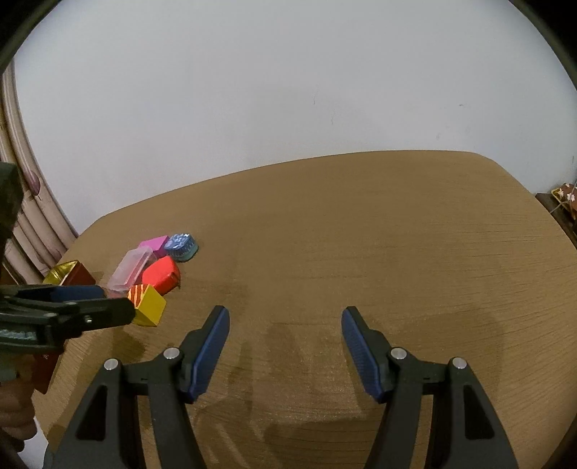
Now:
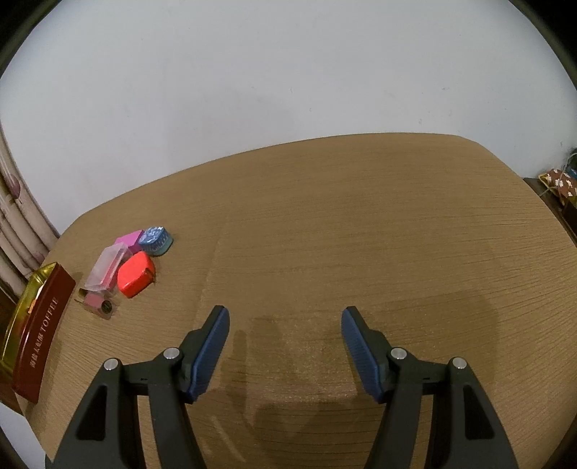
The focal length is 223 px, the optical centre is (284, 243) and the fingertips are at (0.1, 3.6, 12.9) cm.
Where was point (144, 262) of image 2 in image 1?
[169, 266]
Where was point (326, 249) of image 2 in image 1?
[343, 259]
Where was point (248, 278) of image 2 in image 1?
[268, 284]
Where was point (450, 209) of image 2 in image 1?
[464, 225]
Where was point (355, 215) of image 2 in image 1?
[372, 228]
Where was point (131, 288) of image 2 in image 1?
[155, 291]
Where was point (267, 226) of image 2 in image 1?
[288, 236]
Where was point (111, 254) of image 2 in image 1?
[135, 256]
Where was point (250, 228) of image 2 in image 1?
[272, 238]
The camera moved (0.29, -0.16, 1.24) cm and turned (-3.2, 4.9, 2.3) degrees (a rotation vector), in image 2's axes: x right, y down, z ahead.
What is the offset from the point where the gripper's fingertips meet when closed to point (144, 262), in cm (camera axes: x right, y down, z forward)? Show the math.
Match in image 1: (169, 266)
Lens distortion: too large to triangulate
Depth ≈ 20.2 cm
Right of the camera ≈ -14.8 cm
Down from the camera ≈ 2.0 cm
Offset = (right, down, depth) - fingertips = (-14.8, 2.0, 20.2) - (0.1, 3.6, 12.9) = (-14.9, -1.6, 7.3) cm
Between the fingers? no
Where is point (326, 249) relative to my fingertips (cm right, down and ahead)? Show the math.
Match in image 1: (343, 259)
Lens distortion: small
Without the rotation = (343, 259) rotated by (3.2, -4.9, -2.3) degrees = (323, 244)
Disparity in y = 244 - 249 = -5 px, too small to triangulate
Depth ≈ 17.5 cm
Right of the camera = (x - centre x) · depth / focal length = (326 - 284) · 17.5 / 223 = 3.3 cm
Down from the camera = (y - centre y) · depth / focal length = (249 - 243) · 17.5 / 223 = 0.5 cm
Offset = (right, down, depth) - fingertips = (3.3, 0.5, 17.5) - (0.1, 3.6, 12.9) = (3.2, -3.1, 4.6) cm
Between the fingers? no
